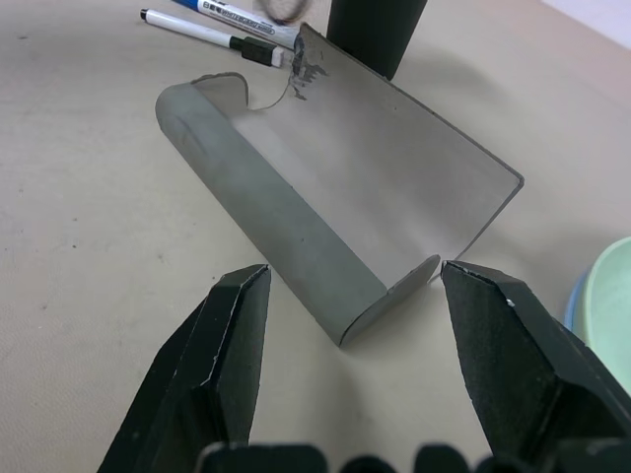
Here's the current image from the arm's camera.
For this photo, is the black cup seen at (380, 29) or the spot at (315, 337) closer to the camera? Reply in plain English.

Weighing the black cup seen at (380, 29) against the spot at (315, 337) for camera distance, the nearer is the spot at (315, 337).

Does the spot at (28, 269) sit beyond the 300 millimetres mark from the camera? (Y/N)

N

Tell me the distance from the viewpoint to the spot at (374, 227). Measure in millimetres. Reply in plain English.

Measured from the camera, the spot at (374, 227) is 191 millimetres away.

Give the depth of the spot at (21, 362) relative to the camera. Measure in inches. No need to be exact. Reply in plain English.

The camera sees the spot at (21, 362) at a depth of 5 inches.

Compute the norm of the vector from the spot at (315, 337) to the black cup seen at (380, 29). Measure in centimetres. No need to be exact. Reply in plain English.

The direct distance between the spot at (315, 337) and the black cup seen at (380, 29) works out to 21 centimetres.

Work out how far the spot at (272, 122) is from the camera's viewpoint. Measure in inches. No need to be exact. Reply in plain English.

The range from the camera to the spot at (272, 122) is 9 inches.

